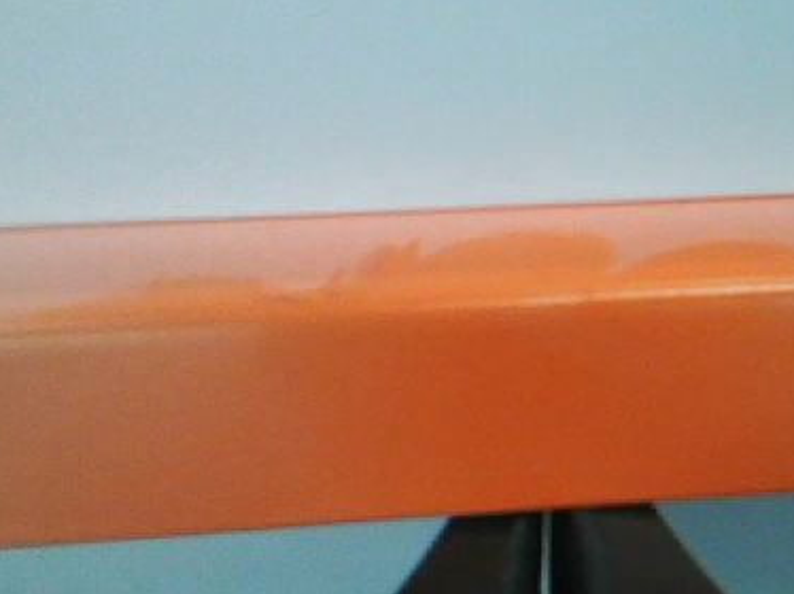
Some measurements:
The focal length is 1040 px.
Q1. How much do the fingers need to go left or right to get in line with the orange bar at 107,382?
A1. left: 3.9cm

